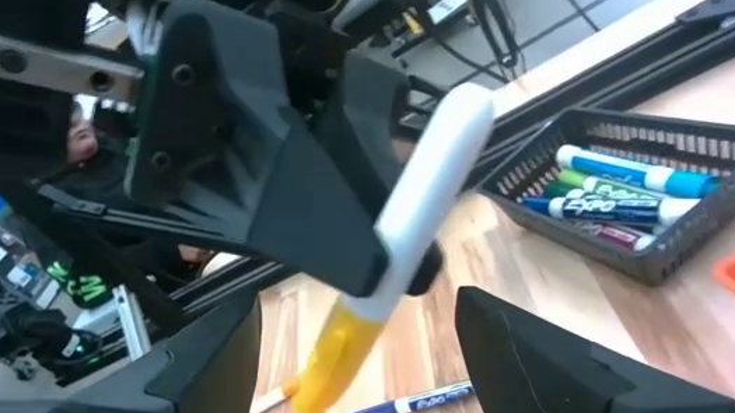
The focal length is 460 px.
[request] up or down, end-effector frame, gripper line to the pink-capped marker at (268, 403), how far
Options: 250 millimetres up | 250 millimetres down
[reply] 250 millimetres down
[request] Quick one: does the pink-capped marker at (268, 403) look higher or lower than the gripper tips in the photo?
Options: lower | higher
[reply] lower
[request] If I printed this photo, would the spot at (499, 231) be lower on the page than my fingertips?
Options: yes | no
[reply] no
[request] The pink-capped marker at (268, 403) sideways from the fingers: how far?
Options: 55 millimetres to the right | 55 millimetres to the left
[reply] 55 millimetres to the left
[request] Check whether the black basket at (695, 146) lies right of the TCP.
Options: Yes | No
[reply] Yes
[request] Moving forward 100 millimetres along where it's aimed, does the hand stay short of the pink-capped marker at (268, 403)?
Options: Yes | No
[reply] Yes
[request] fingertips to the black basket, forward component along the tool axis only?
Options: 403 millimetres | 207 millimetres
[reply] 207 millimetres
